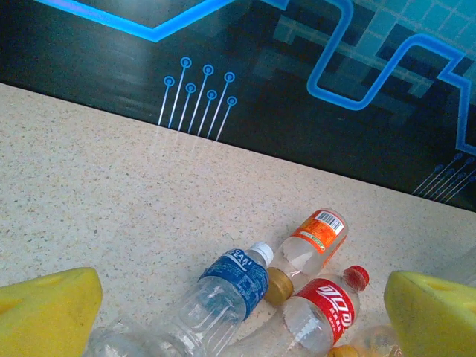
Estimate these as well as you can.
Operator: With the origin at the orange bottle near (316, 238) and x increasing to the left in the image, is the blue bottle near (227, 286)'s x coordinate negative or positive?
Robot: positive
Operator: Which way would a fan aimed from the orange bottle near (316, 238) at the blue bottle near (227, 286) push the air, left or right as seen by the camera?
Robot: left
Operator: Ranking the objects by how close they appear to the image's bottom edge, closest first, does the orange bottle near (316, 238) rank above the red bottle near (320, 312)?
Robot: no
